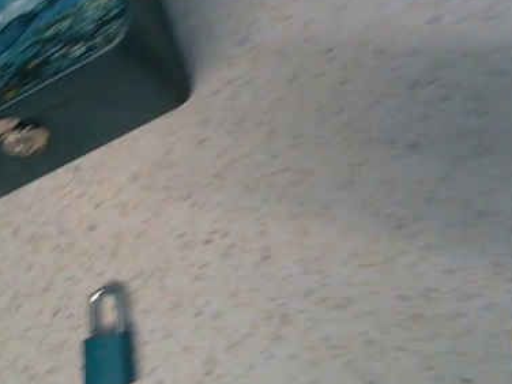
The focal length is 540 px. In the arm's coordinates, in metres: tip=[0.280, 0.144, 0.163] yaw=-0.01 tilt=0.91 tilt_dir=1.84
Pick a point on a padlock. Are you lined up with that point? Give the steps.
Padlock: at (109, 356)
Where the gripper would land if it went straight down: (374, 331)
Offset right in the picture ≈ -0.124 m
Offset up in the picture ≈ -0.009 m
Picture right, in the arm's axes = (cos(yaw), sin(yaw)) = (cos(-0.01), sin(-0.01)) = (1.000, -0.010)
Picture up, in the arm's axes = (-sin(yaw), cos(yaw)) = (0.010, 1.000)
Move = offset right × picture right + offset up × picture up = -0.124 × (1.000, -0.010) + (-0.009) × (0.010, 1.000) = (-0.124, -0.008) m
Target = tip + move = (0.280, 0.144) + (-0.124, -0.008) = (0.156, 0.136) m
Length of the move = √((-0.124)² + (-0.008)²) = 0.124 m
Lined up (within 0.02 m)? 0.124 ≥ 0.02, so no
